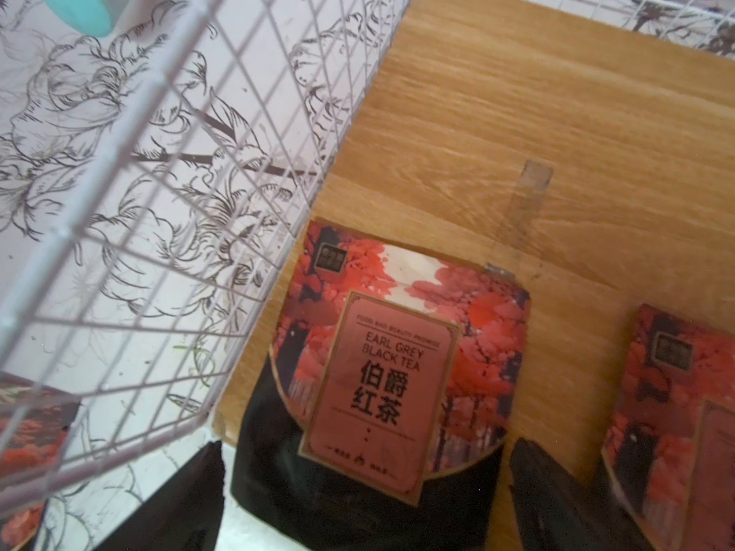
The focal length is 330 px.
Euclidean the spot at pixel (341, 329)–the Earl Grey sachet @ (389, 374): 0.02 m
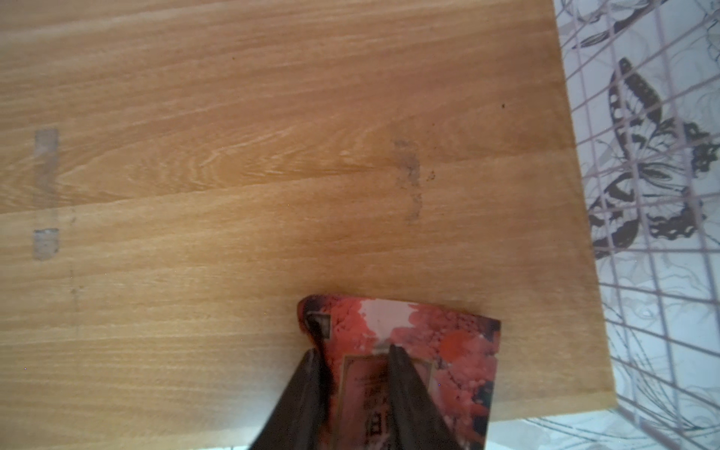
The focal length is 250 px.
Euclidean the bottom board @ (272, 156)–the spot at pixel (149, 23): 0.08 m
